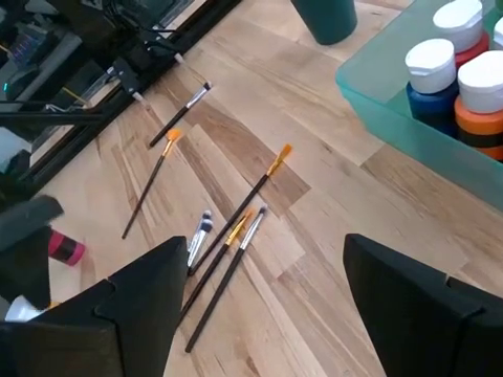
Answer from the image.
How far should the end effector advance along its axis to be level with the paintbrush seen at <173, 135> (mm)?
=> 412 millimeters along the approach axis.
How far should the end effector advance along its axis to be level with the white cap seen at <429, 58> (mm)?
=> 122 millimeters along the approach axis.
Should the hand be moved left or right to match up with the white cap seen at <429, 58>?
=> The white cap seen at <429, 58>? right.
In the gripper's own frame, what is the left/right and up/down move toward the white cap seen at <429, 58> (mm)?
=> The in-plane displacement from the gripper axis to the white cap seen at <429, 58> amounts to 104 millimeters to the right and 58 millimeters up.
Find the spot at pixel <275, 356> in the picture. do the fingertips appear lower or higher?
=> The fingertips are higher in the picture.
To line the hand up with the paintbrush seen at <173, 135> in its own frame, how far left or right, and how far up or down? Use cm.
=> Move the gripper 11.1 centimeters to the left and 5.0 centimeters down.
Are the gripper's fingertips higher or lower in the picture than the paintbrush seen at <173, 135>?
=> In the picture, the gripper's fingertips appear lower than the paintbrush seen at <173, 135>.
